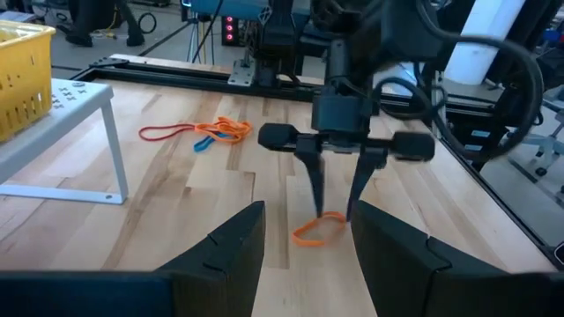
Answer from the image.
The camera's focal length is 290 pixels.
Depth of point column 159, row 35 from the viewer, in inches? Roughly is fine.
153 inches.
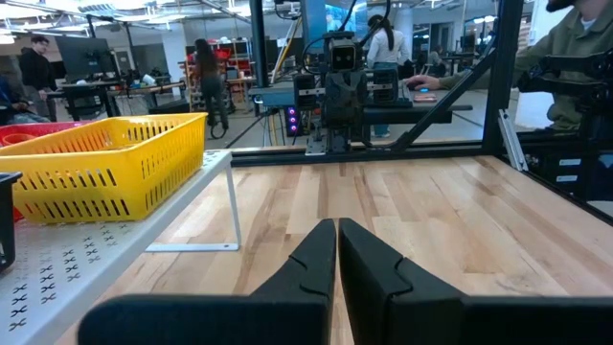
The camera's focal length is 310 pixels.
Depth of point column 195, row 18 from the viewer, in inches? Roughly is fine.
166 inches.
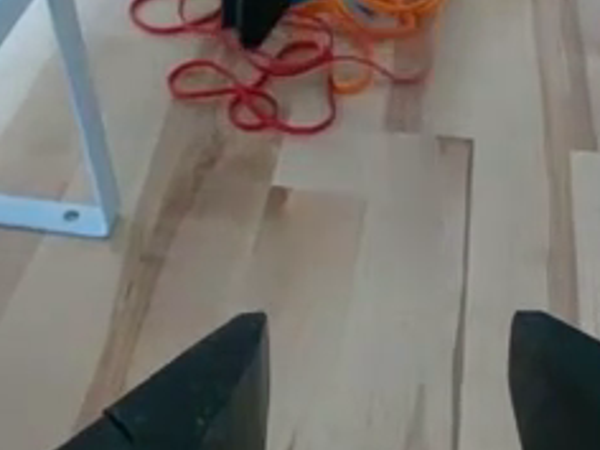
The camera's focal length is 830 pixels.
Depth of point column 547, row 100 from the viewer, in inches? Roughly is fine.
16 inches.
